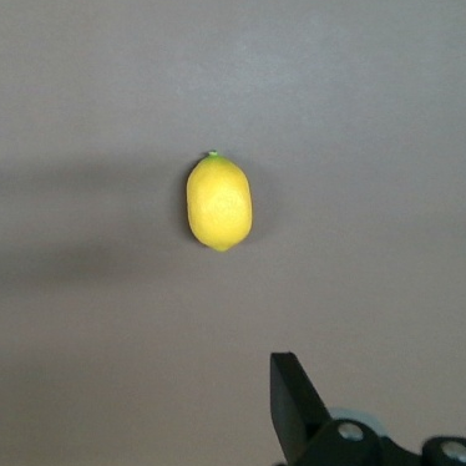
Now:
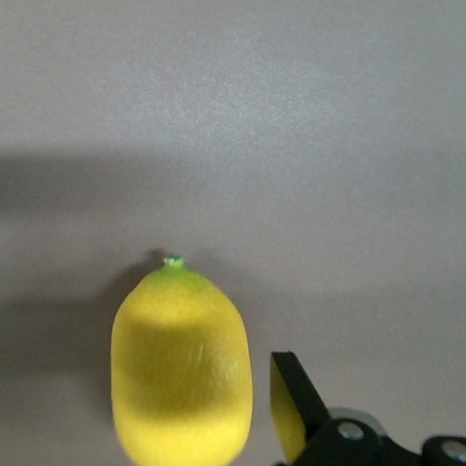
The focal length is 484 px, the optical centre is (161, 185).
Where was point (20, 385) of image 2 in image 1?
[144, 220]
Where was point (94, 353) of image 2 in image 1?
[179, 202]
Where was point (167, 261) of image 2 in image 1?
[210, 153]
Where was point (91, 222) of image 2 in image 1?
[174, 137]
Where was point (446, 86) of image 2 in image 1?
[348, 58]
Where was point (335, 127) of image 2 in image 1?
[292, 83]
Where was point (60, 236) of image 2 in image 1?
[160, 144]
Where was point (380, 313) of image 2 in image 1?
[322, 176]
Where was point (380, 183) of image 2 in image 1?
[317, 109]
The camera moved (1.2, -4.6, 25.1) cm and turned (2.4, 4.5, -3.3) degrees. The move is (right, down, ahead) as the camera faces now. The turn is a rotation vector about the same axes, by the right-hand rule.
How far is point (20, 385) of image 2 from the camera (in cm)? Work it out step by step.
In image 1: (144, 220)
Lens distortion: small
With the camera's turn undone = (144, 220) rotated by (-2.4, -4.5, 3.3) degrees = (103, 239)
Shift in y = 239 − 385 = -146 px
Pixels from centre = 239 − 185 = 54 px
Depth = (focal length × move down − pixels from centre × move ahead) ÷ shift = (484 × (-4.6) − 54 × 25.1) ÷ (-146) = (-2226.4 − 1355.4) ÷ (-146) = -3581.8 ÷ (-146) = 24.5 cm
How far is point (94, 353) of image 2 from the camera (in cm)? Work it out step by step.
In image 1: (179, 202)
Lens distortion: small
With the camera's turn undone = (179, 202) rotated by (-2.4, -4.5, 3.3) degrees = (139, 222)
Shift in y = 222 − 353 = -131 px
Pixels from centre = 222 − 185 = 37 px
Depth = (focal length × move down − pixels from centre × move ahead) ÷ shift = (484 × (-4.6) − 37 × 25.1) ÷ (-131) = (-2226.4 − 928.7) ÷ (-131) = -3155.1 ÷ (-131) = 24.1 cm
